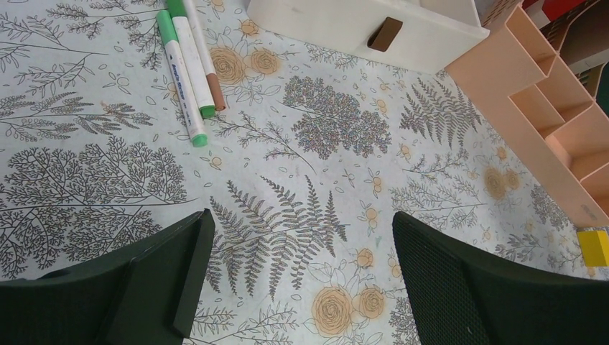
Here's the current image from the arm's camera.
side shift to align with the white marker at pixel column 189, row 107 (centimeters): left 9.2
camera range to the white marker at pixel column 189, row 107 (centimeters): 24.6
